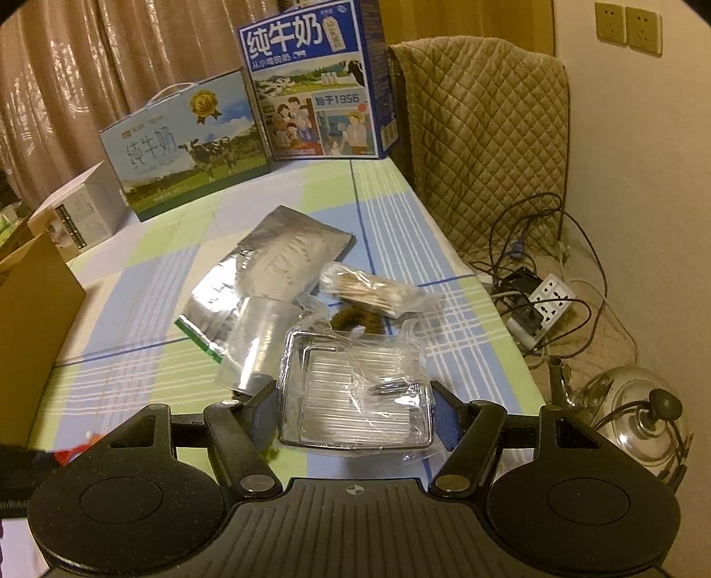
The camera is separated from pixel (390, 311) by 0.252 meters.
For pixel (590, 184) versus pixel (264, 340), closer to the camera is pixel (264, 340).
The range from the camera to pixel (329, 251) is 0.325 meters.
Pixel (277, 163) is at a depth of 0.567 meters.
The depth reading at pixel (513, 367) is 0.223 meters.
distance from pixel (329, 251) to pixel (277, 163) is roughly 0.345 meters
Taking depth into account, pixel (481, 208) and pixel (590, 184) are 0.279 meters apart.
